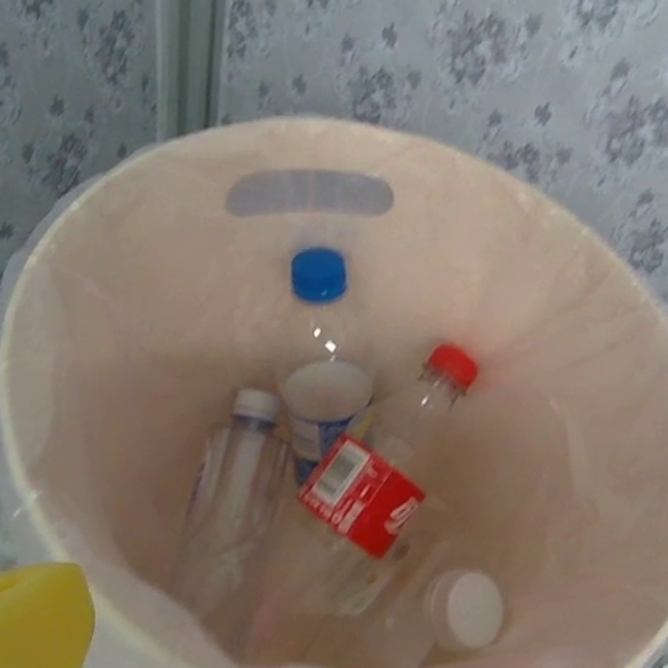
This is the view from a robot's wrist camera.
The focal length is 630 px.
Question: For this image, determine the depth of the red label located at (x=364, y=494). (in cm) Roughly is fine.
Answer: Approximately 33 centimetres.

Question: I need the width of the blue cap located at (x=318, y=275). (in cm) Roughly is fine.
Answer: Maybe 3 centimetres.

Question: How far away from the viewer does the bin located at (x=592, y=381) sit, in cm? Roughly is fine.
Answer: Close to 31 centimetres.

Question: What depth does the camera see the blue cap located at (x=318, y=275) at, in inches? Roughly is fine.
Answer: The camera is 13 inches from the blue cap located at (x=318, y=275).

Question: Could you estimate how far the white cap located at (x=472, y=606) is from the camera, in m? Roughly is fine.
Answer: About 0.33 metres from the camera.

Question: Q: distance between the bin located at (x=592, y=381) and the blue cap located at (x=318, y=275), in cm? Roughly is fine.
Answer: About 15 centimetres, straight-line.

